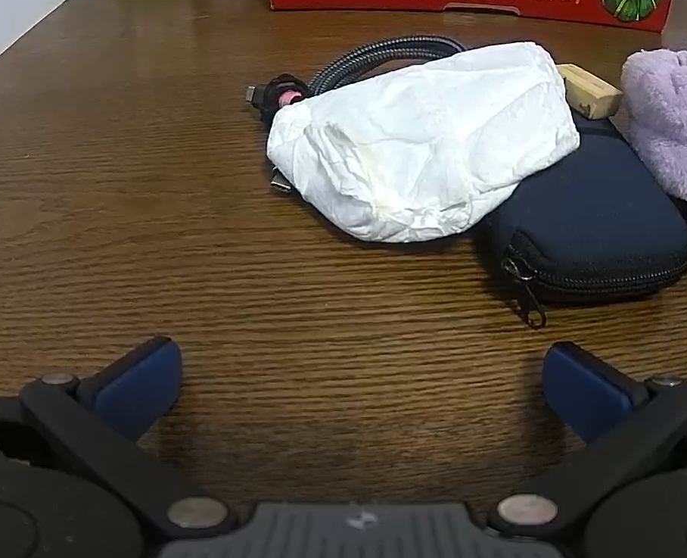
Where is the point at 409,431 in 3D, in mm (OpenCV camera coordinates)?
(17, 41, 148)

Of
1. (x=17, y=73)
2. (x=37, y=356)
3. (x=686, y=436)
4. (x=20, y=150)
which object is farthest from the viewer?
(x=17, y=73)

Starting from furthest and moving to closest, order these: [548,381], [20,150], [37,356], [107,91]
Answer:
[107,91], [20,150], [37,356], [548,381]

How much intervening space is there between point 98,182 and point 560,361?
202 millimetres

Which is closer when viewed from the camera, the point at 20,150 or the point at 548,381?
the point at 548,381

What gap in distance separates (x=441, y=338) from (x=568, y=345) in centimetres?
4.4

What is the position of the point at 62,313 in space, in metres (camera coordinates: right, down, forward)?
(-0.097, 0.014, 0.178)

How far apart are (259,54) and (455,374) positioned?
0.26m

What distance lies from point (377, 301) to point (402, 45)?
15.1 centimetres

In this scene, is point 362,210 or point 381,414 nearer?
point 381,414

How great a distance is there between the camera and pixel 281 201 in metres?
0.22

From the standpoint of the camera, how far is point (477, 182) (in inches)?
7.08

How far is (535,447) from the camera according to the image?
14.2 centimetres

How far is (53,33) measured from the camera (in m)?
0.39

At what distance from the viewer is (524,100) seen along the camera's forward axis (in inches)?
7.39

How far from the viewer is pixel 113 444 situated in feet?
0.26

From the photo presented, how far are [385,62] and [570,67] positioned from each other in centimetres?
9.9

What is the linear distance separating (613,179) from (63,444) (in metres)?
0.18

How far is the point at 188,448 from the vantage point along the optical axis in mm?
144

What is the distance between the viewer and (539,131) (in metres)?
0.18

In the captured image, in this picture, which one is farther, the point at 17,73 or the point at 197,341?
the point at 17,73

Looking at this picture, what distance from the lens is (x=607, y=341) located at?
0.17 meters

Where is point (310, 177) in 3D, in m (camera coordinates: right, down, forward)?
(-0.012, -0.036, 0.199)
